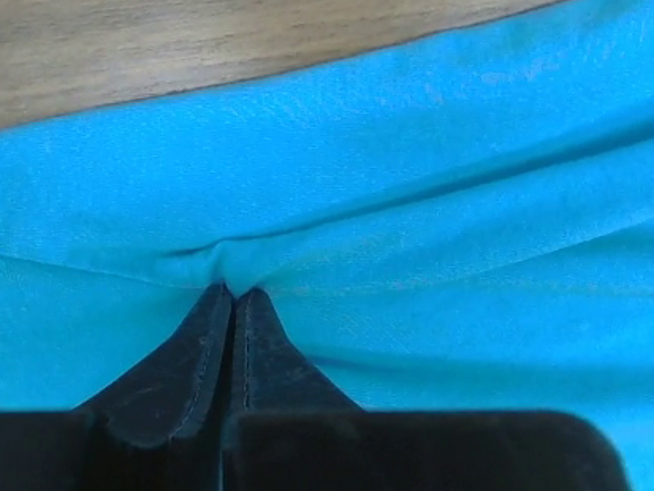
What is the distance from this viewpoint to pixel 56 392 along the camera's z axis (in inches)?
6.31

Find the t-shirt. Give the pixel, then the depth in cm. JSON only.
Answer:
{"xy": [464, 192], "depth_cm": 14.9}

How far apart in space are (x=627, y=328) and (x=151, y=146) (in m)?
0.125

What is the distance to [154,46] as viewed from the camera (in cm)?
13.5

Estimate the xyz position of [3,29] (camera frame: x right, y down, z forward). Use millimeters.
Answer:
(-73, -49, 132)

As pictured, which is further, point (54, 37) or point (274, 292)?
point (274, 292)

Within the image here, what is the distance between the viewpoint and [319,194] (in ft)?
0.483

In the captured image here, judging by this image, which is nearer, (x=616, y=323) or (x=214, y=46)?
(x=214, y=46)

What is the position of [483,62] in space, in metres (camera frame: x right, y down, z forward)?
(0.034, -0.040, 0.138)

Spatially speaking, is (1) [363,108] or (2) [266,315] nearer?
(2) [266,315]

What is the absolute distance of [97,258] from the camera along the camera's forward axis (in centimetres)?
14.9

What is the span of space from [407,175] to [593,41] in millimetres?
48

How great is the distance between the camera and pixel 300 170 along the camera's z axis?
0.474 ft

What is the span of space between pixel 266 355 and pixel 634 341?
10.8cm

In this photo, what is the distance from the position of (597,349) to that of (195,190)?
108mm

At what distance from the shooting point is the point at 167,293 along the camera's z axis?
0.507ft

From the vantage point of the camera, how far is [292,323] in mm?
157

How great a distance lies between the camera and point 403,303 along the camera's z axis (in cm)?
15.7
